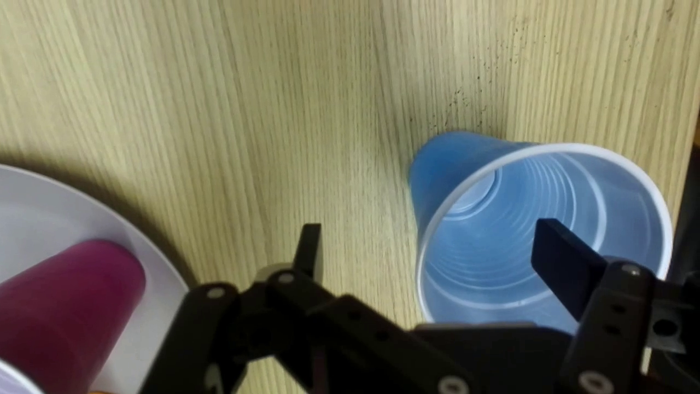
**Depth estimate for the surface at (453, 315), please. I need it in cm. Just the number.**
16.3

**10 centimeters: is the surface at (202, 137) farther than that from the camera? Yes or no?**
yes

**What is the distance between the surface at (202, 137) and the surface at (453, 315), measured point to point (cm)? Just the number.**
17.7

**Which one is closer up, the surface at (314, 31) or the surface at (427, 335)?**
surface at (427, 335)

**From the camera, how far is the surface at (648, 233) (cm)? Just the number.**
15.1

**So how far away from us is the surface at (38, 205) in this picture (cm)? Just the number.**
25.3

